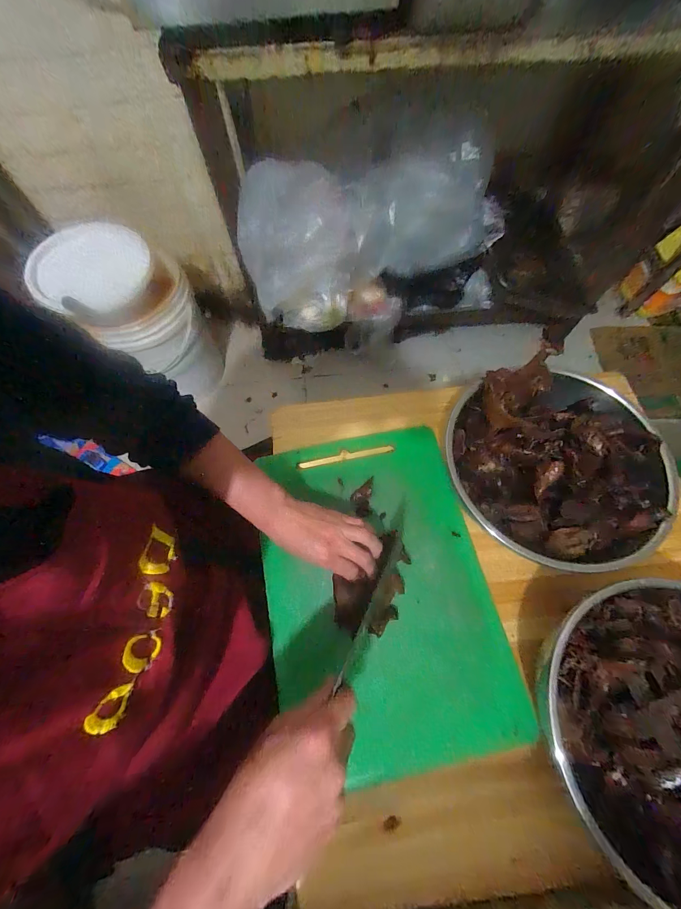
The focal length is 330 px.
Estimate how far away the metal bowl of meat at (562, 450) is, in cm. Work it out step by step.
Endpoints: (446, 463), (674, 463)
Actual size ~ 33.6 cm
Size in pixels = 674 - 446 = 228 px
Depth = focal length * actual size / size in pixels = 330 * 33.6 / 228 = 48.6 cm
